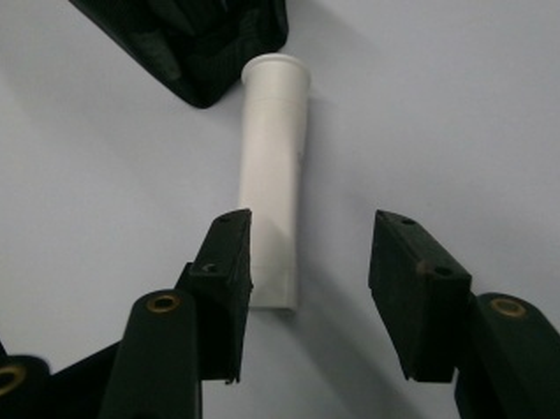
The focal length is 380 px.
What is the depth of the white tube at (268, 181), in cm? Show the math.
True span ≈ 2.0 cm
Opposite edges: (242, 181), (298, 182)
Span in pixels = √((298 - 242)² + (182 - 181)²) = 56 px
Distance from the camera = focal length · true span / span in pixels = 380 · 2.0 / 56 = 13.6 cm
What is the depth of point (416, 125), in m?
0.147
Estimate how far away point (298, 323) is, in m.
0.129
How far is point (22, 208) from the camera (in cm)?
16.2
